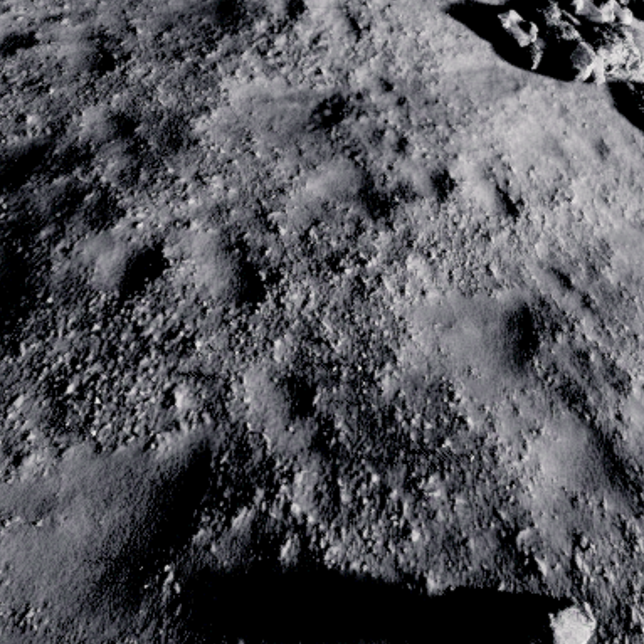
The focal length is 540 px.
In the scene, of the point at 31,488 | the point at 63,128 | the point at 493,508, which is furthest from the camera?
the point at 63,128

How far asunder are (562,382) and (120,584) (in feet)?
14.9

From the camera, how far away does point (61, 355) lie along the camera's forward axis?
4592 mm

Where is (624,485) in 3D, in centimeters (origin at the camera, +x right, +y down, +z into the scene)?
(284, 153, 495)

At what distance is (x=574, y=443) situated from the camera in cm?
514

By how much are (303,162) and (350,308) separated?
236 centimetres

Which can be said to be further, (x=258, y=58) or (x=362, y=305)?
(x=258, y=58)

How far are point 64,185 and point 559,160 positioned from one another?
7.37 meters

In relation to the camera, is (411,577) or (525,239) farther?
(525,239)

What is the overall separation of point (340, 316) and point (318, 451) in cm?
152

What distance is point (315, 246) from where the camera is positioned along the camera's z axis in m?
6.04

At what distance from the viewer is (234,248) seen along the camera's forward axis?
576 cm

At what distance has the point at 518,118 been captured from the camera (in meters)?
9.10

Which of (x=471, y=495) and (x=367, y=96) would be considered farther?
(x=367, y=96)

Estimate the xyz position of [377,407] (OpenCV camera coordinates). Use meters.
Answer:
(0.52, 0.79, 4.93)

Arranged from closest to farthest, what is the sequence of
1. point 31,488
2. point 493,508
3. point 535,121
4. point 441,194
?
1. point 31,488
2. point 493,508
3. point 441,194
4. point 535,121

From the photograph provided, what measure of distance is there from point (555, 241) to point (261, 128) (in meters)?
4.33

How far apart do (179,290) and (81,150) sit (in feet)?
7.66

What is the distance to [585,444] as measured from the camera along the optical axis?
5167mm

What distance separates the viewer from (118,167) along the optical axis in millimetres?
6147

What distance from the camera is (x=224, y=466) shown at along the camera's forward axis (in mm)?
4299

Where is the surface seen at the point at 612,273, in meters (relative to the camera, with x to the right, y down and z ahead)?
(4.04, -0.67, 7.35)

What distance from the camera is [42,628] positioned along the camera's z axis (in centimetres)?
342
